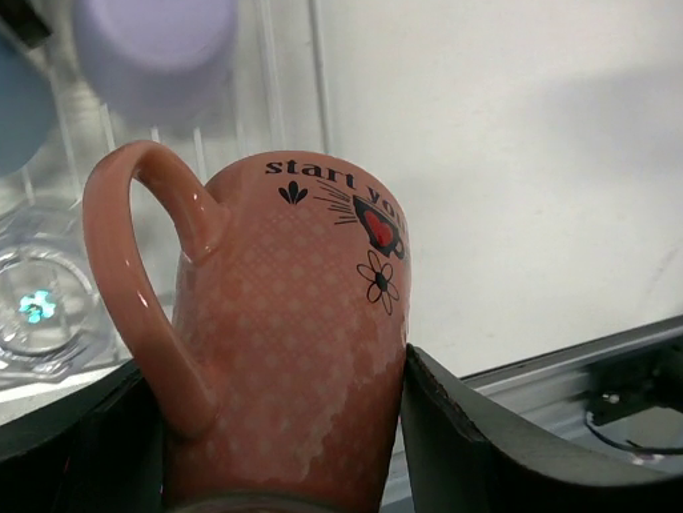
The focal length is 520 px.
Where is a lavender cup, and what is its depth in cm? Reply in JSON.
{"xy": [155, 29], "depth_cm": 18.4}
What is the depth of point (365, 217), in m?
0.13
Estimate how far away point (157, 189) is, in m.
0.12
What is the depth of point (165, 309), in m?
0.36
